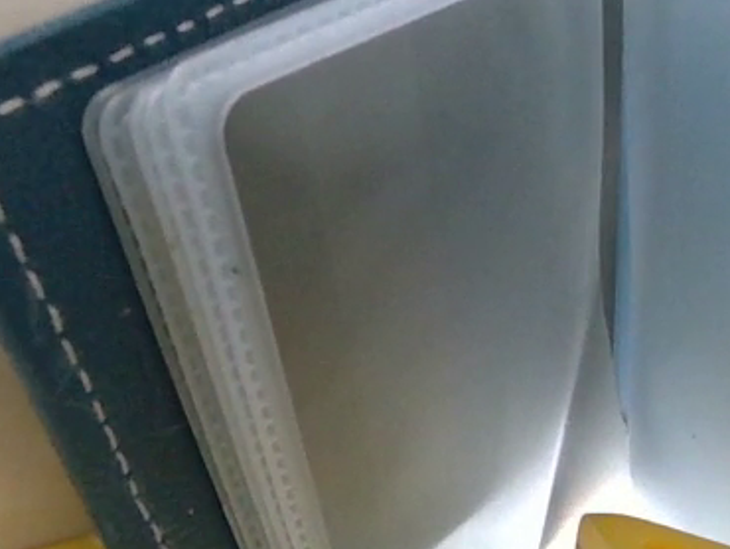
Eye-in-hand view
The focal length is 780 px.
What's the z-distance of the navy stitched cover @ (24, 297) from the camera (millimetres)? 60 millimetres.
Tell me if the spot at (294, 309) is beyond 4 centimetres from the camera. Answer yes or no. Yes.
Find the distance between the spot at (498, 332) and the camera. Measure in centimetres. 10.4 centimetres.
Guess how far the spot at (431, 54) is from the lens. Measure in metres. 0.080 metres.
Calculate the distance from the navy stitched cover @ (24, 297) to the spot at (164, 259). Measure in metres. 0.011 metres.
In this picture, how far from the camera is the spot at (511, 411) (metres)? 0.113 metres.
